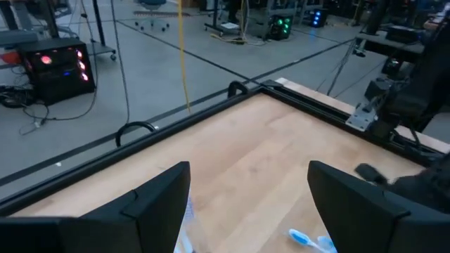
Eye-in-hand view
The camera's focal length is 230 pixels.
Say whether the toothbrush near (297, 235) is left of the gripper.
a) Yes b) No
b
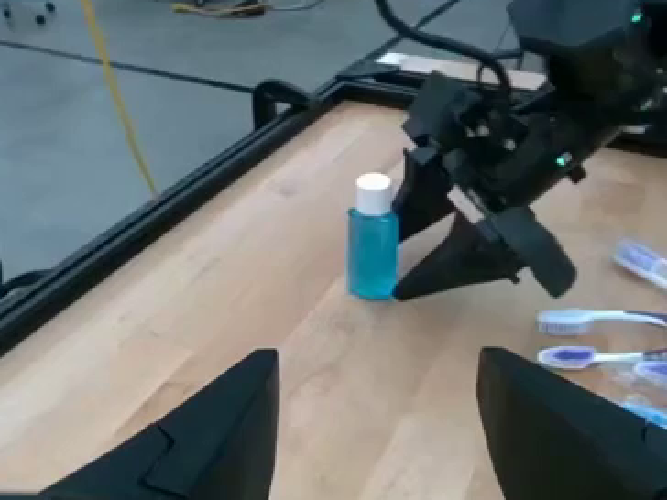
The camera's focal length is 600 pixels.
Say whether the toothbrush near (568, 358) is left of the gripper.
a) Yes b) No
b
